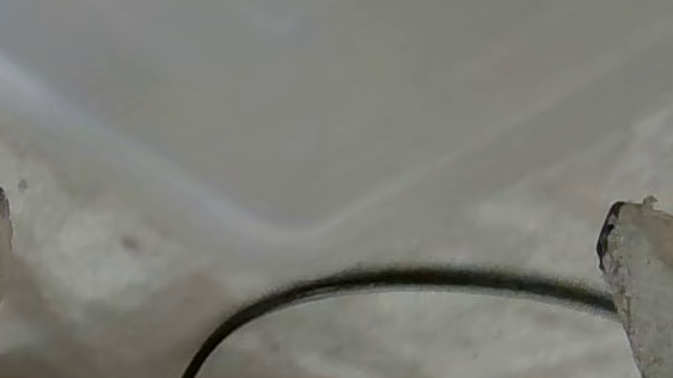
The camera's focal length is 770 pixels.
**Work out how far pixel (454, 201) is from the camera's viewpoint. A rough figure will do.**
10 inches

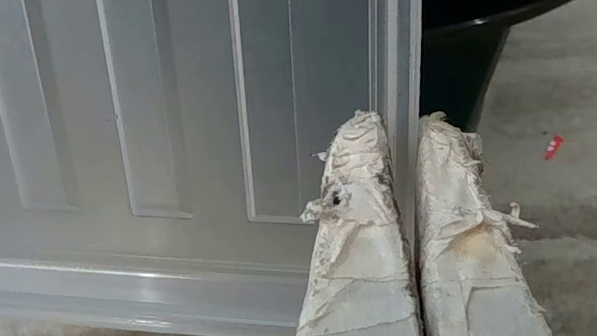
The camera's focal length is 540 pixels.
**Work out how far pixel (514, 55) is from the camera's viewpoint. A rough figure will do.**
43 inches

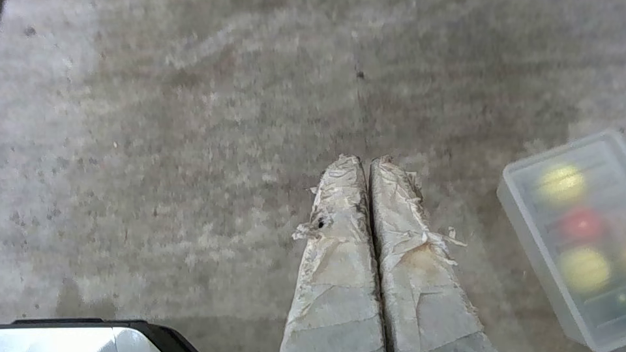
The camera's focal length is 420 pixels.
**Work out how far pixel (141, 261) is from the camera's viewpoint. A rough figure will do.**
27 inches

